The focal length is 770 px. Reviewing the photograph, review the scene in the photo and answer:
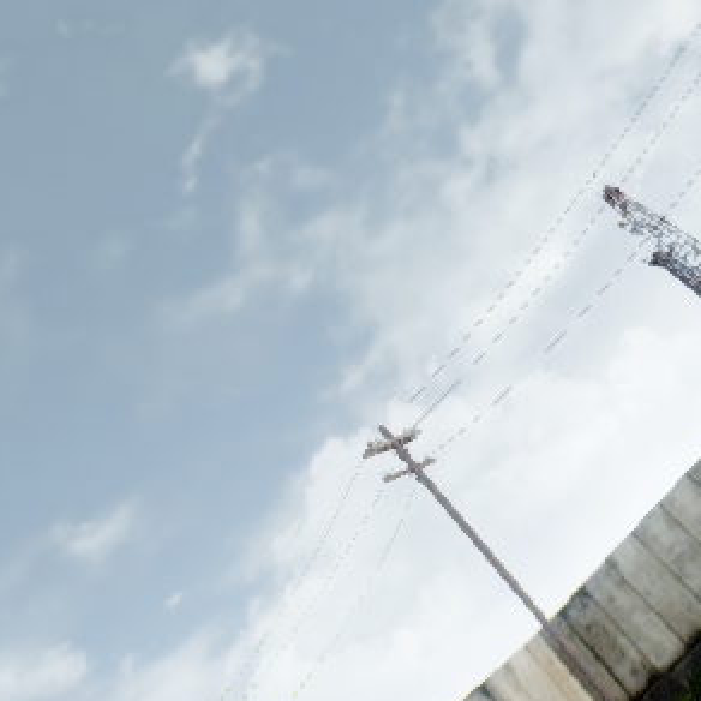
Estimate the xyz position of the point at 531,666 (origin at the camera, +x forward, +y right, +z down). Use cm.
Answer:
(2361, 524, 882)

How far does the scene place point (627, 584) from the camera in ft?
74.2

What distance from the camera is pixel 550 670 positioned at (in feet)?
78.2

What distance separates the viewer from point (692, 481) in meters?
21.0

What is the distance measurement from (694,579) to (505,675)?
19.1ft

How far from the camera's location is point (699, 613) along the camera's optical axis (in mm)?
21407

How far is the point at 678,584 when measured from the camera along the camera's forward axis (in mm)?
21663

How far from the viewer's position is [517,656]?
23.6 m

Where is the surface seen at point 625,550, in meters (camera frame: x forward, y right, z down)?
(22.51, 7.75, 5.45)

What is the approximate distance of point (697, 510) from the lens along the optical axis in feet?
68.9

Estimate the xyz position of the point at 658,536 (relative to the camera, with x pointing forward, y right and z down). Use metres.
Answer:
(21.81, 8.46, 4.91)

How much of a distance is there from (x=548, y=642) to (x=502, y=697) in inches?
118

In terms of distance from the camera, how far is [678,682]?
2205cm

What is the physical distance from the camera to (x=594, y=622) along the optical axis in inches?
924
